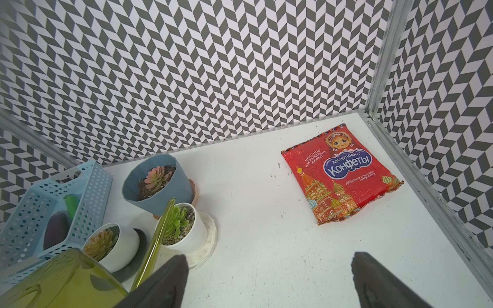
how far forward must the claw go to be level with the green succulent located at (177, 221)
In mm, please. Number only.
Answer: 213
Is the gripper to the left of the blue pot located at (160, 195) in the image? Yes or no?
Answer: no
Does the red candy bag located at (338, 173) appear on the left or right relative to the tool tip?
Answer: right
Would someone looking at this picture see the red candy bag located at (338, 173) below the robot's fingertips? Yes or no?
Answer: no
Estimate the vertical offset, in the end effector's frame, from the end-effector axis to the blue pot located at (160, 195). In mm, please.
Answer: down 160
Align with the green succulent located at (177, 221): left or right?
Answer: left
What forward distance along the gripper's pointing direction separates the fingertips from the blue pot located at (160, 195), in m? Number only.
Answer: 0.263
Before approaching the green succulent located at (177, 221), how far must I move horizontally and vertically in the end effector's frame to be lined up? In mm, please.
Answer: left 181, down 186
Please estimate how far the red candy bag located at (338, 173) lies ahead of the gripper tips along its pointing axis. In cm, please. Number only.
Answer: 31.0
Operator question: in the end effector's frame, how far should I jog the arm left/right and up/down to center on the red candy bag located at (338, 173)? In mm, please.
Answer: right 191, down 129
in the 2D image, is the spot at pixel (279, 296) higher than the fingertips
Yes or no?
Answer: no
